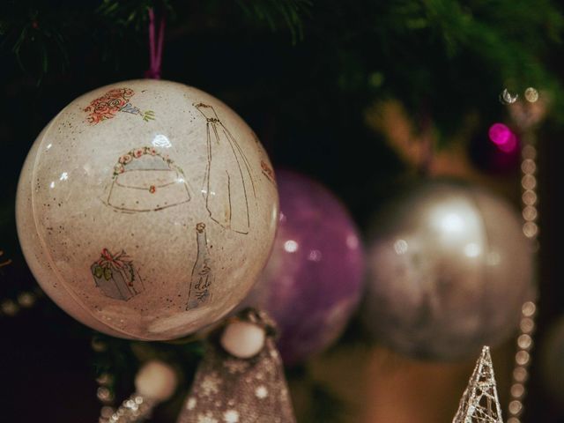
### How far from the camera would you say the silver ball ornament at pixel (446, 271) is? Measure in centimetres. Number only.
44.2

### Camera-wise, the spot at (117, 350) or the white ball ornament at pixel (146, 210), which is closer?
white ball ornament at pixel (146, 210)

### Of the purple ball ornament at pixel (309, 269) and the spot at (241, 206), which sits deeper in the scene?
purple ball ornament at pixel (309, 269)

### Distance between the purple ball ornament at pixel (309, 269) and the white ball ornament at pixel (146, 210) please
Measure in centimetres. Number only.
12.8

